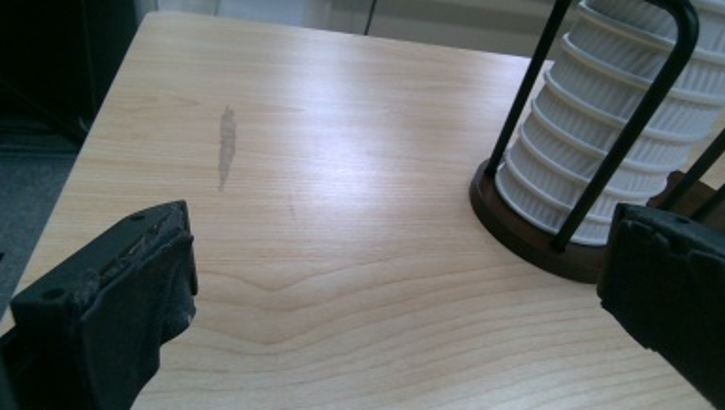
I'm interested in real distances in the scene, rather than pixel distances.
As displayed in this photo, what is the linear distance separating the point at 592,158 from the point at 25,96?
155.6 centimetres

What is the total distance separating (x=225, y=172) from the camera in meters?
0.224

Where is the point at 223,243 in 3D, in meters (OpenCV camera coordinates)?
(-0.064, 0.018, 0.185)

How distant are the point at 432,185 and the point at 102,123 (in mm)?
201

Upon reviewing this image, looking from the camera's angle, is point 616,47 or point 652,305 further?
point 616,47

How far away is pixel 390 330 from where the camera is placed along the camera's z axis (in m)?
0.167

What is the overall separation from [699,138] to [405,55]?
0.311 m

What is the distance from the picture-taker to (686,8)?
0.480 ft

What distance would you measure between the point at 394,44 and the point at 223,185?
32.7 centimetres

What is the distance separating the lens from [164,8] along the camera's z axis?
235.3cm

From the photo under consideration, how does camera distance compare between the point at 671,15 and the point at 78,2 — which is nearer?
the point at 671,15

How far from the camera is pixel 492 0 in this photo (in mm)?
1597

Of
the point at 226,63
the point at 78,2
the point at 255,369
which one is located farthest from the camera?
the point at 78,2

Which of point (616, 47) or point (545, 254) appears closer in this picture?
point (616, 47)

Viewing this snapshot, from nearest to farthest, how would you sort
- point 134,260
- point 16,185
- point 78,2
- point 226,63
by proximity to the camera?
point 134,260, point 226,63, point 78,2, point 16,185

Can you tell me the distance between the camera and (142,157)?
220 mm

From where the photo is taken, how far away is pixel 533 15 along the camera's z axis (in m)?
1.679

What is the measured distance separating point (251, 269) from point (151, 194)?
0.070 meters

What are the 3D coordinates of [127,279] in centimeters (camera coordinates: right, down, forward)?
(-3.8, 1.2, 6.4)

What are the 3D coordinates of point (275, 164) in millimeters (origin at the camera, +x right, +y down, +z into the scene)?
(-51, -24, 240)

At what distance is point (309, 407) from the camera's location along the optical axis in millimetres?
136

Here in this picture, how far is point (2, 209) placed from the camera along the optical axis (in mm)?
1092

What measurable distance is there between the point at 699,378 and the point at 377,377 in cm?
10.0
